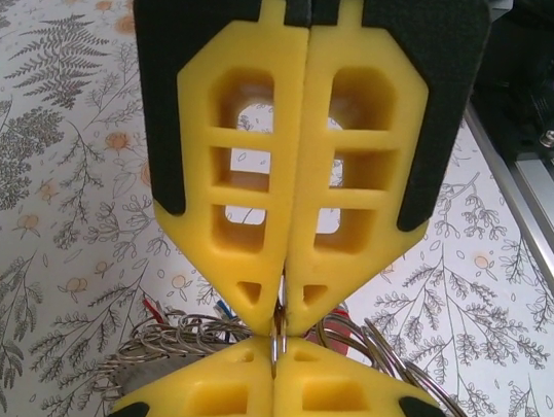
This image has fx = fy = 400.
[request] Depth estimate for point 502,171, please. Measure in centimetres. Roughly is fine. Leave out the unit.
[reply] 32
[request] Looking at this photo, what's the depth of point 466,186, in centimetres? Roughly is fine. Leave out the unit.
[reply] 31
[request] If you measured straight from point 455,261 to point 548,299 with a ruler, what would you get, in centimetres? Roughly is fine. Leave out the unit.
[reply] 6
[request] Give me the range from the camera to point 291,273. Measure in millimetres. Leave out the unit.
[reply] 80
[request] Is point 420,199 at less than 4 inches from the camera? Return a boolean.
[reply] True
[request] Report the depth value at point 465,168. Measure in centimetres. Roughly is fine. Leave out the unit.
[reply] 32
